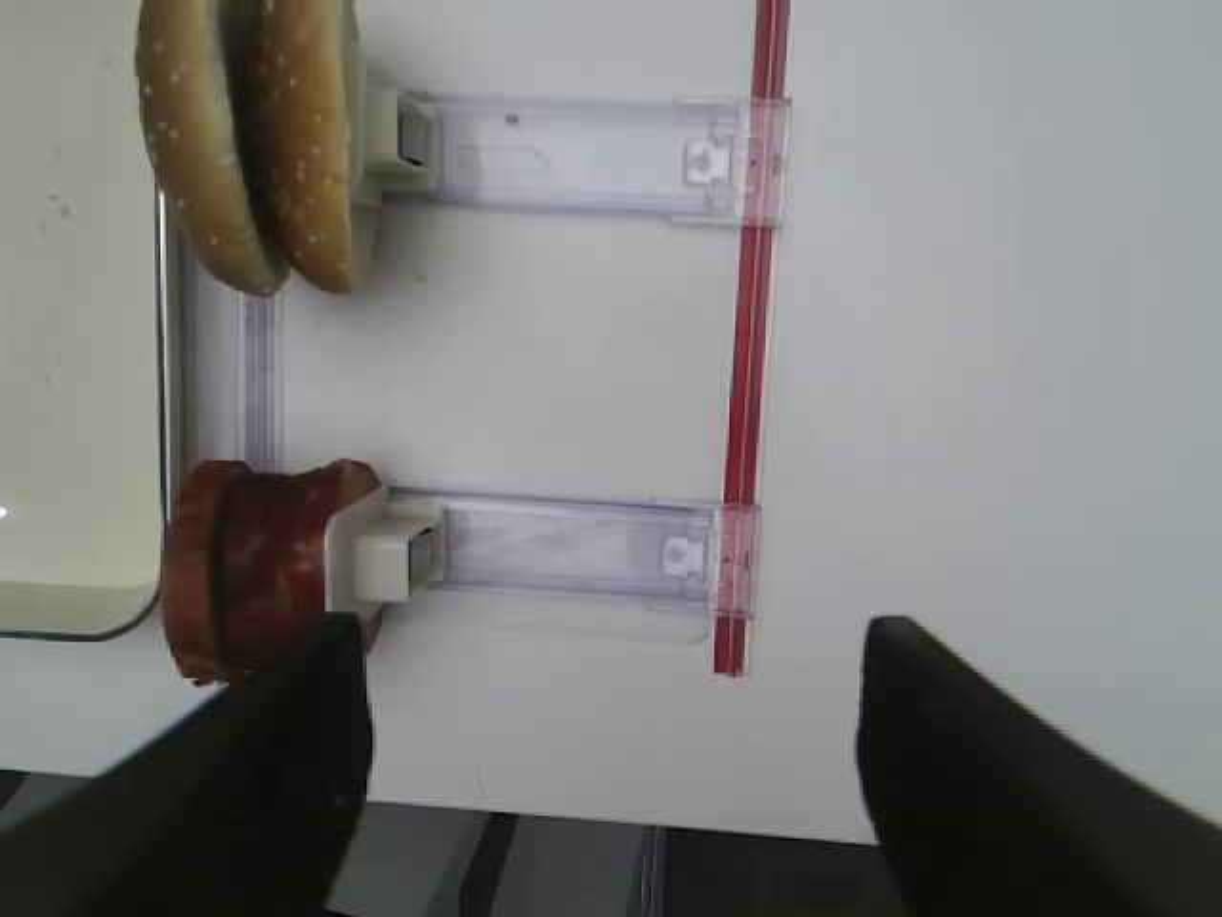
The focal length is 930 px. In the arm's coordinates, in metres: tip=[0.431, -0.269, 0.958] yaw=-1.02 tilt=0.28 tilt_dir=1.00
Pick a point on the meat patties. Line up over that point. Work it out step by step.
Meat patties: at (260, 566)
Spot straight below the gripper: (683, 458)
Error right in the picture ≈ -0.116 m
Error up in the picture ≈ -0.025 m
Picture right, in the arm's axes = (cos(yaw), sin(yaw)) = (cos(-1.02), sin(-1.02)) = (0.523, -0.852)
Picture up, in the arm's axes = (-sin(yaw), cos(yaw)) = (0.852, 0.523)
Move = error right · picture right + error up · picture up = -0.116 · (0.523, -0.852) + (-0.025) · (0.852, 0.523) = (-0.082, 0.086) m
Target = tip + move = (0.431, -0.269) + (-0.082, 0.086) = (0.349, -0.183) m
Length of the move = √((-0.082)² + 0.086²) = 0.119 m
Lined up before the move (within 0.02 m)? 0.119 ≥ 0.02, so no
